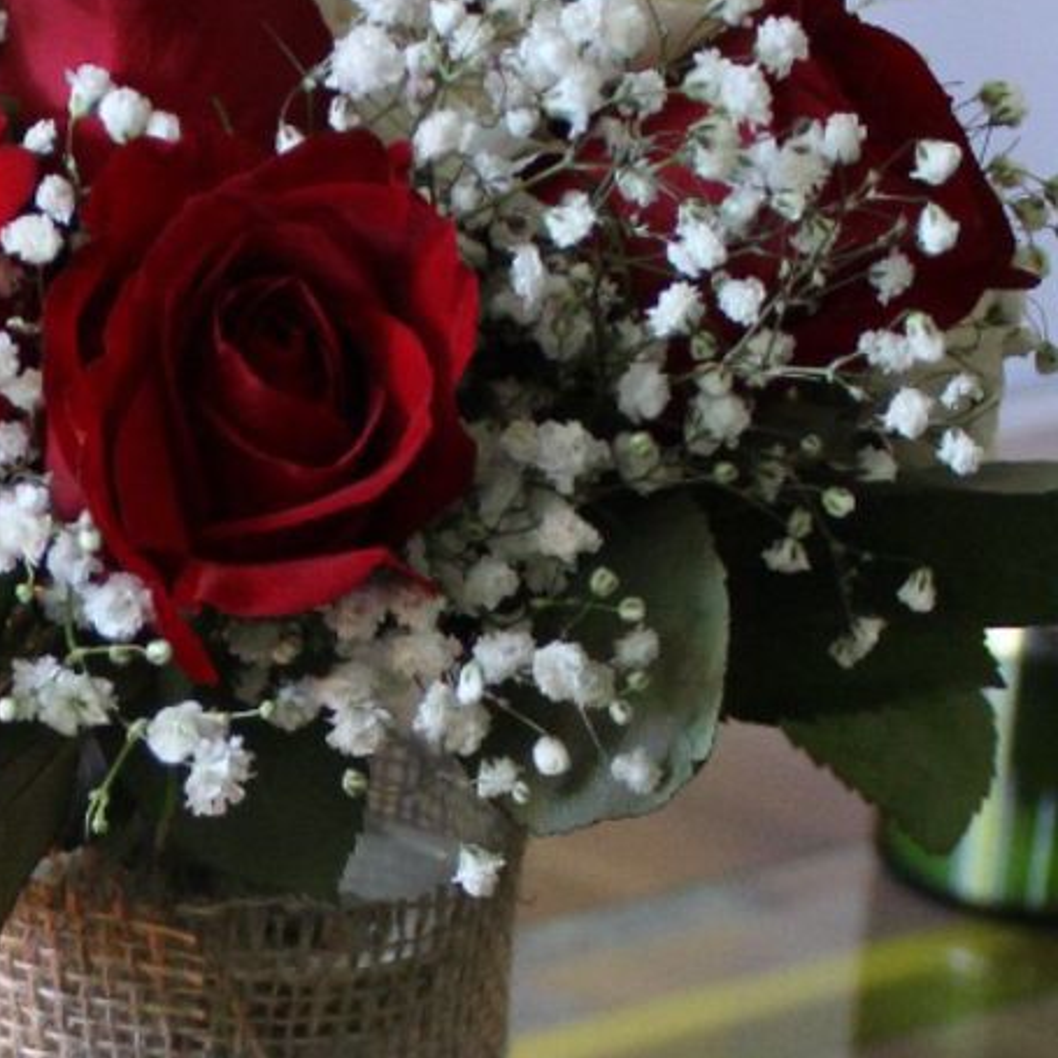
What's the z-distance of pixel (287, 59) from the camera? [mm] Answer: About 698 millimetres
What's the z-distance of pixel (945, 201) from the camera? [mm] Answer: About 718 millimetres
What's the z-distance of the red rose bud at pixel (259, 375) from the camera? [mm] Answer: About 673 millimetres
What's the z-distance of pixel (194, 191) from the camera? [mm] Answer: About 679 millimetres
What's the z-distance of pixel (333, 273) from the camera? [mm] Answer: About 673 millimetres
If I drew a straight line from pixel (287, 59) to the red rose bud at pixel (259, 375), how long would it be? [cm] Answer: About 5.4 centimetres
